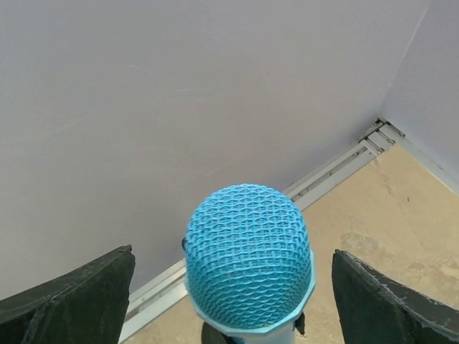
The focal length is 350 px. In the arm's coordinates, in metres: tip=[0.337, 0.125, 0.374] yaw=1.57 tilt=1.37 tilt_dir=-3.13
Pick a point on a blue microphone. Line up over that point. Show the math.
Blue microphone: at (248, 257)
Where the gripper would land: (233, 256)
Error right in the picture: about 0.007 m
Error up in the picture: about -0.015 m
Picture right, in the arm's axes = (cos(yaw), sin(yaw)) = (cos(1.57), sin(1.57)) = (0.001, 1.000)
Picture up, in the arm's axes = (-sin(yaw), cos(yaw)) = (-1.000, 0.001)
Move = error right * picture right + error up * picture up = 0.007 * (0.001, 1.000) + (-0.015) * (-1.000, 0.001) = (0.015, 0.007) m
New position = tip + move = (0.337, 0.125) + (0.015, 0.007) = (0.352, 0.132) m
Length of the move = sqrt(0.015^2 + 0.007^2) = 0.017 m
Lined up before the move (within 0.02 m)? 0.017 < 0.02, so yes
